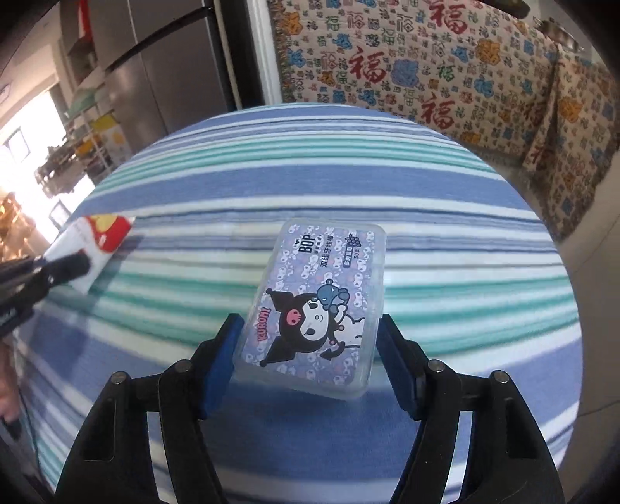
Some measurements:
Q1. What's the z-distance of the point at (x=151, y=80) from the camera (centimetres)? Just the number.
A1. 68.3

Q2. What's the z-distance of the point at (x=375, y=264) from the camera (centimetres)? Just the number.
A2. 12.4

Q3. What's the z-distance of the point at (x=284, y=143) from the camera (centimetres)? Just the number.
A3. 25.5

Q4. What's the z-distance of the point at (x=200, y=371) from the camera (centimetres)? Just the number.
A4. 7.0

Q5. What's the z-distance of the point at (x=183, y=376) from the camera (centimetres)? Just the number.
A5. 6.4

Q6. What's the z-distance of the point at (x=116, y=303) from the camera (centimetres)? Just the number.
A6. 13.8

